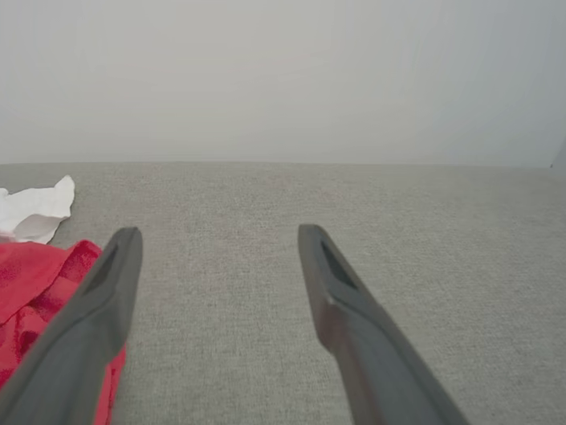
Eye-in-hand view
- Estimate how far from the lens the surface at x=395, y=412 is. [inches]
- It's roughly 2.5 in from the lens.
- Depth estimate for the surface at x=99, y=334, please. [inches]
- It's about 2.9 in away.
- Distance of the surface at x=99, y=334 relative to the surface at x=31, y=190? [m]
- It's about 0.330 m.
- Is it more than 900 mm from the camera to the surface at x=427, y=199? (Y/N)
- N
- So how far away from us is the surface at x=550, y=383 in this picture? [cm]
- About 24.8 cm from the camera.
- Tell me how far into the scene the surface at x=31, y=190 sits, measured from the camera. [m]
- 0.334 m or so.
